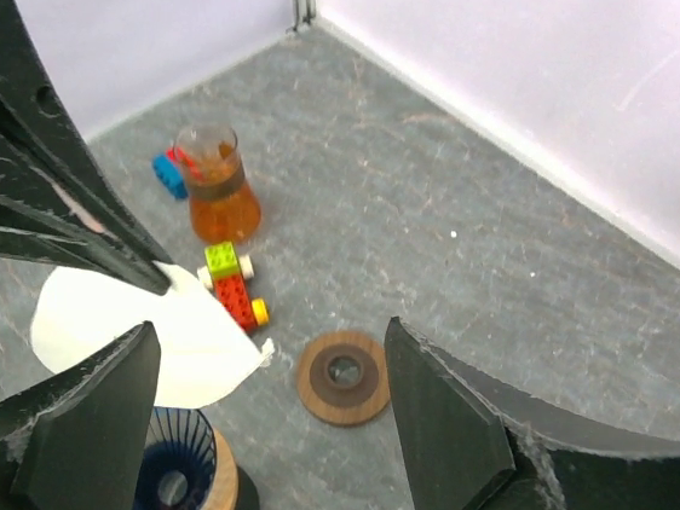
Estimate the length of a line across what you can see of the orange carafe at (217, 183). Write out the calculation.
Physical size: about 6.7 cm
Edge pixels: (187, 190), (245, 177)
Apparent size = sqrt((245 - 187)^2 + (190 - 177)^2) = 59 px
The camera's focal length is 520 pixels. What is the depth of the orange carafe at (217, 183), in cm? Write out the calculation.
Distance from the camera = focal length * physical size / apparent size = 520 * 6.7 / 59 = 59.1 cm
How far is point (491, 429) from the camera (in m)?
0.08
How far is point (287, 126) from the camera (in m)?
0.76
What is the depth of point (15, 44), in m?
0.14
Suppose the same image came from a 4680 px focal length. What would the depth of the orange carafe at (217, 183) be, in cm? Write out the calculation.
Distance from the camera = focal length * physical size / apparent size = 4680 * 6.7 / 59 = 531.5 cm
